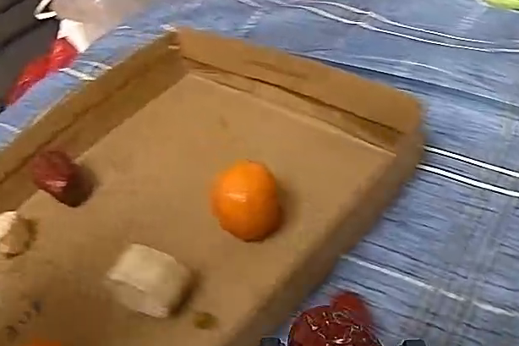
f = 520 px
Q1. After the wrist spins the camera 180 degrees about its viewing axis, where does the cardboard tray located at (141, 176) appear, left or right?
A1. right

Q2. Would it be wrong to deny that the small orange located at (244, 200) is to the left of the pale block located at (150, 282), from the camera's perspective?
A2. no

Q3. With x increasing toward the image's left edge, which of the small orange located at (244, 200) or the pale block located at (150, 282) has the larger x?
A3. the pale block

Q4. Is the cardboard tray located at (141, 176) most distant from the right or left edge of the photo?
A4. right

